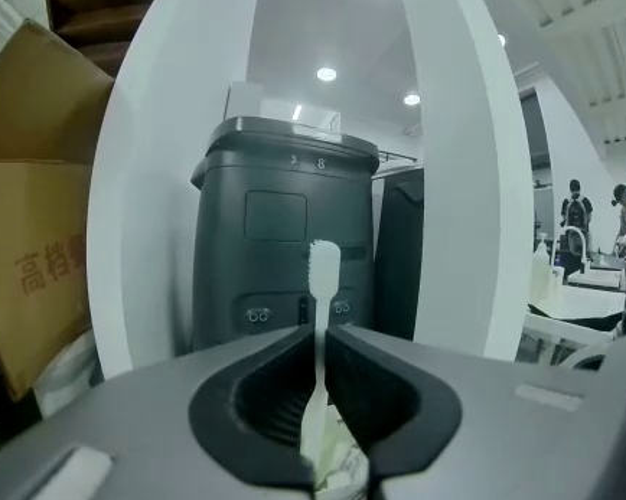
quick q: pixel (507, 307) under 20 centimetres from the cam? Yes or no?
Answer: no
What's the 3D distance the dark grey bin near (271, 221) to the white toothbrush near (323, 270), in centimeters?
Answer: 43.0 centimetres
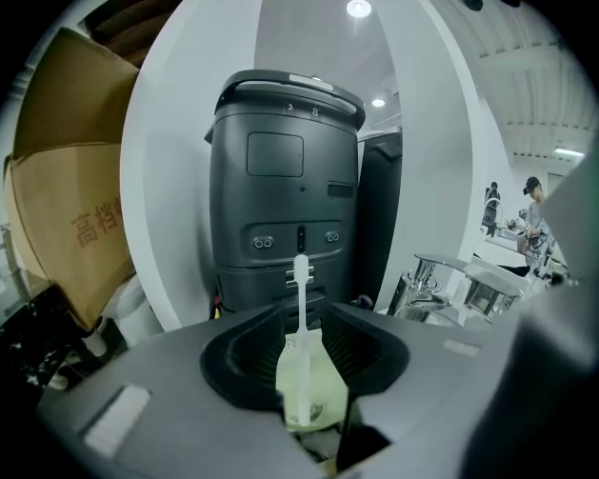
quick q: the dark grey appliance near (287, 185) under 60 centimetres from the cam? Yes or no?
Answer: yes
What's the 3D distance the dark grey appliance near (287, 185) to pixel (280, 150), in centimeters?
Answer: 9.6 centimetres
